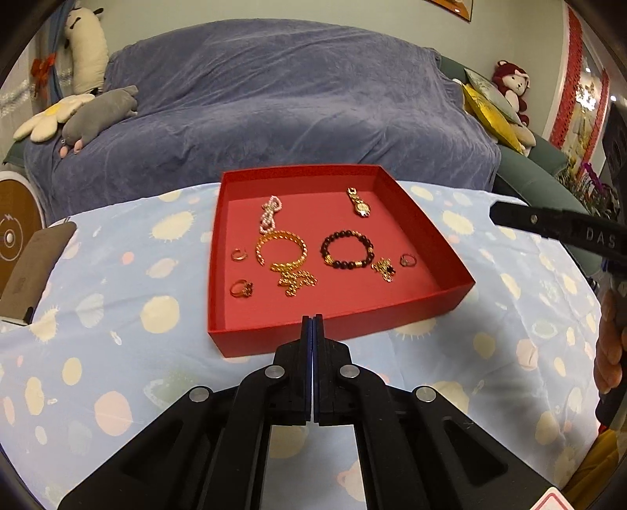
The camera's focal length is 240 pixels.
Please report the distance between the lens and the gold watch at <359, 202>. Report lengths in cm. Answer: 34.1 cm
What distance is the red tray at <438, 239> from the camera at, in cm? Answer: 25.1 cm
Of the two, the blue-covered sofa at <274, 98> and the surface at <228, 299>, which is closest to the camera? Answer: the surface at <228, 299>
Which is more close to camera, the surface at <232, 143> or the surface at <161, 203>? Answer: the surface at <161, 203>
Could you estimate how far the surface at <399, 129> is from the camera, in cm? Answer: 78.0 cm
